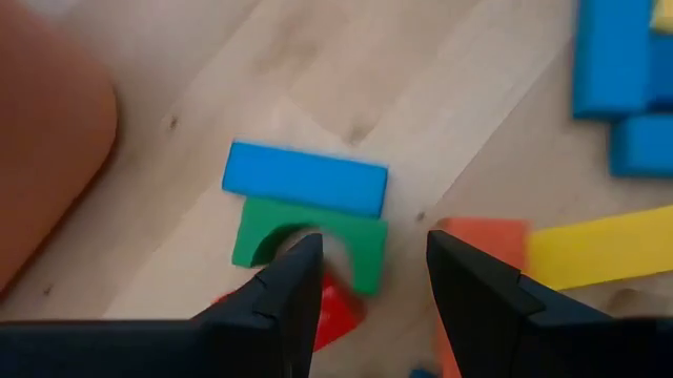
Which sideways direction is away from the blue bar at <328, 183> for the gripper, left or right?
Right
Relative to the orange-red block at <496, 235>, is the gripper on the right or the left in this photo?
Left
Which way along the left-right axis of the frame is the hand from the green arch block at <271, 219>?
Right
